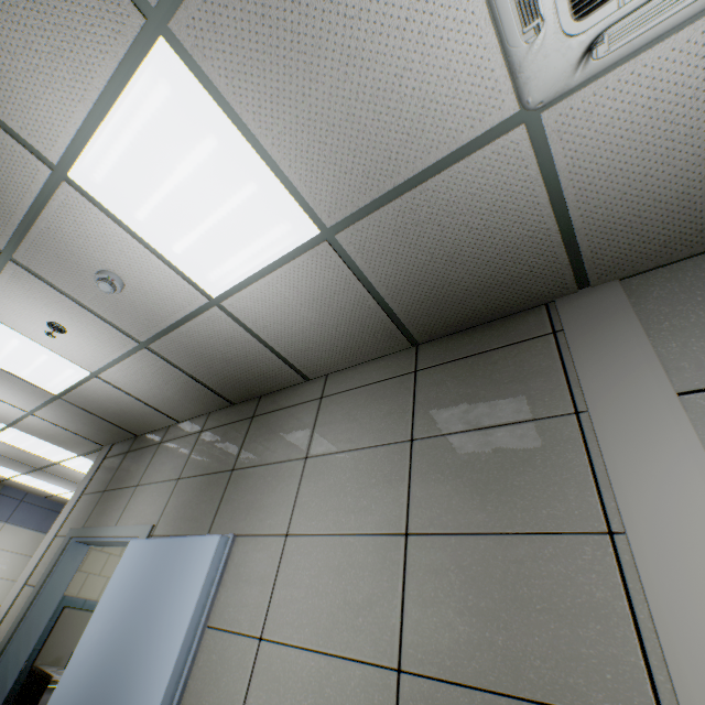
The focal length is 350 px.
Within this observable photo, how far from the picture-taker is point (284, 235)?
6.23 feet

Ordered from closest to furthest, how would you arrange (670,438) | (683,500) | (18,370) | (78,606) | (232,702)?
(683,500)
(670,438)
(232,702)
(18,370)
(78,606)

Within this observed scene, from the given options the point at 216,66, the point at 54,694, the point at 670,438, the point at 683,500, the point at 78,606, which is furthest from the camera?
the point at 78,606

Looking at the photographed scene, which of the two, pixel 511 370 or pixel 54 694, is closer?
pixel 511 370

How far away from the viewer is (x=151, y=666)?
1844mm

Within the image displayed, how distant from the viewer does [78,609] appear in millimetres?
4207

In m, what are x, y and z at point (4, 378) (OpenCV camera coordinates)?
(-3.78, 0.28, 3.84)

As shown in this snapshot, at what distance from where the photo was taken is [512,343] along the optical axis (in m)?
1.97

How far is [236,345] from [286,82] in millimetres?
1800

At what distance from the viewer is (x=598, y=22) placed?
3.55ft

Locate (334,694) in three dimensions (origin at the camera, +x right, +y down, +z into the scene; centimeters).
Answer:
(-7, 141, 145)

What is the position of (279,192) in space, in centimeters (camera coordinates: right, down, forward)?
(-36, -78, 172)

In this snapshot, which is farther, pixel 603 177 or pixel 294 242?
pixel 294 242

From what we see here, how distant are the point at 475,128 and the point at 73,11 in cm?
157

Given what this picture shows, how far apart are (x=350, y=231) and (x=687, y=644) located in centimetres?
192

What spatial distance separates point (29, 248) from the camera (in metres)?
2.28

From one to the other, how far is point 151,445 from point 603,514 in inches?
172

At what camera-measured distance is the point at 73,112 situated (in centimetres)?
158

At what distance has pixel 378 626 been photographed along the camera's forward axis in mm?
1507

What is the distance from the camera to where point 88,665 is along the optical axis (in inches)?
88.7

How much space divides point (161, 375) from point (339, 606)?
2.53 metres

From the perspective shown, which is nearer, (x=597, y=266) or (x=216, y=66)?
(x=216, y=66)

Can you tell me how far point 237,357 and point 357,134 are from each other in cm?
192
